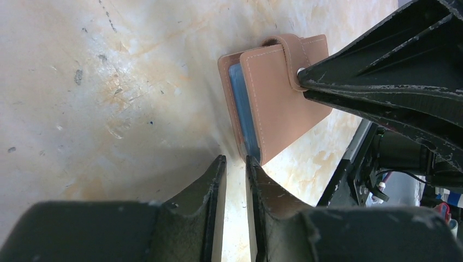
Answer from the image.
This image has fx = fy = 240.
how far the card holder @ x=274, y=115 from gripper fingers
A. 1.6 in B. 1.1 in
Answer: A. 1.6 in
